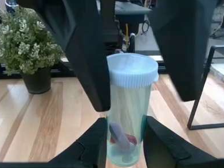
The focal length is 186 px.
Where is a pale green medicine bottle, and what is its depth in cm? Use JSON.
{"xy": [128, 106], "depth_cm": 8.7}
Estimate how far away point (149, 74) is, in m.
0.079
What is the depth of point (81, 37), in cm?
7.9
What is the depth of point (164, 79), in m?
0.606
